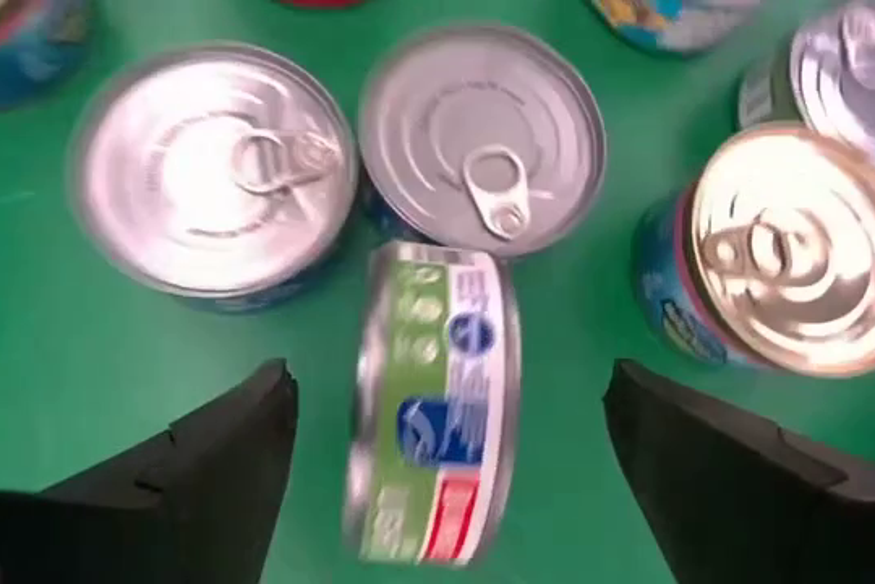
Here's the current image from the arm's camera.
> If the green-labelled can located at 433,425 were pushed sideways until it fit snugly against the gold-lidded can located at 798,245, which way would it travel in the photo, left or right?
right
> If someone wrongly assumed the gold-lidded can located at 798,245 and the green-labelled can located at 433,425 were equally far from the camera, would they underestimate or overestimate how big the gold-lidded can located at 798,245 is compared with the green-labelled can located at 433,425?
underestimate
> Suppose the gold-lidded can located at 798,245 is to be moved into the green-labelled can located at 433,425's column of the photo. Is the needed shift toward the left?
yes
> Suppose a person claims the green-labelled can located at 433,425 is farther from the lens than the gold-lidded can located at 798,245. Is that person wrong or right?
wrong
